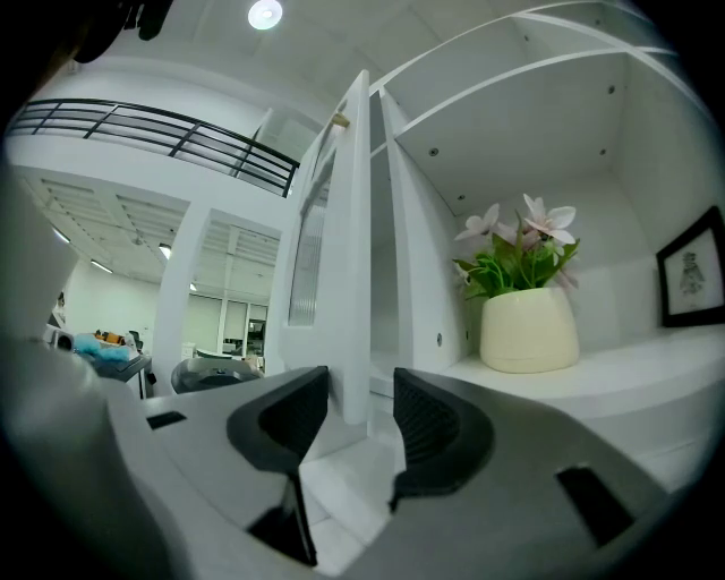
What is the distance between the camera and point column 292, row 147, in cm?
279.0 centimetres
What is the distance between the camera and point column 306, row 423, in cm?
7.0 centimetres
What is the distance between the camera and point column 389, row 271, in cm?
45.8 centimetres
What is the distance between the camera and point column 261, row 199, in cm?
158.5 centimetres
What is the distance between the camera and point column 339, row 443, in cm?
32.9 centimetres
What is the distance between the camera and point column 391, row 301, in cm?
43.6 centimetres
